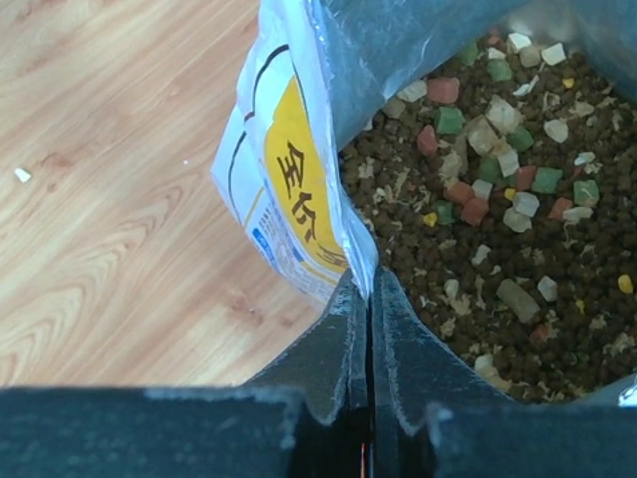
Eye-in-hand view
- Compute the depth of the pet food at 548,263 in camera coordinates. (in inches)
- 12.4 inches
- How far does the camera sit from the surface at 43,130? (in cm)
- 45.3 centimeters
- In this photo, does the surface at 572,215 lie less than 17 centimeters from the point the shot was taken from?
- no
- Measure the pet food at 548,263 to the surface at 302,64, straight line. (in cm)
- 22.9 centimeters
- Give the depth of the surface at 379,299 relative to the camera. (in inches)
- 4.8 inches
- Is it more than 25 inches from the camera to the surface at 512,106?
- no
